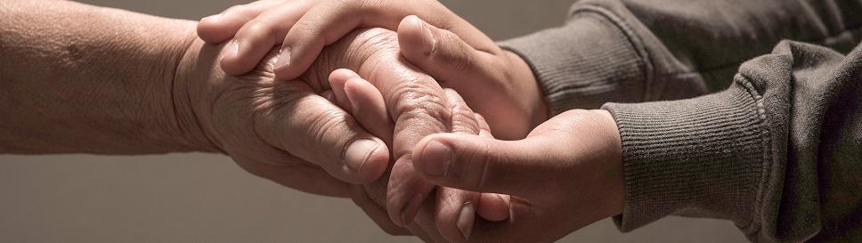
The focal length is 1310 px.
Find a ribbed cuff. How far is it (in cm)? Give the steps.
Position in the image: (692, 157)
Edges: (626, 177), (767, 134)
Size in the image = sqrt((767 - 626)**2 + (177 - 134)**2) = 147 px
Actual size ~ 6.5 cm
Distance = focal length * actual size / size in the image = 1310 * 6.5 / 147 = 57.9 cm
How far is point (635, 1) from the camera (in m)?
0.749
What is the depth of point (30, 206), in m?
0.821
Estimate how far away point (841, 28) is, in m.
0.756
